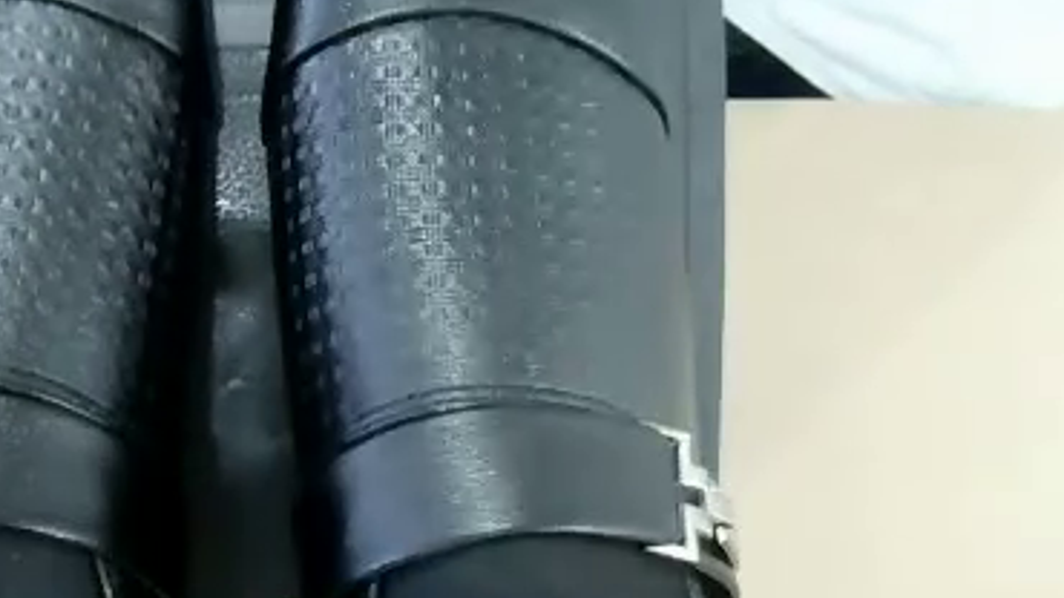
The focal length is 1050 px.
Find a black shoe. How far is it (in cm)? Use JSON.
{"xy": [481, 208], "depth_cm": 14.4}
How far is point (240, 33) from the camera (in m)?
0.217
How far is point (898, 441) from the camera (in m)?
0.347
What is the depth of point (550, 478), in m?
0.130
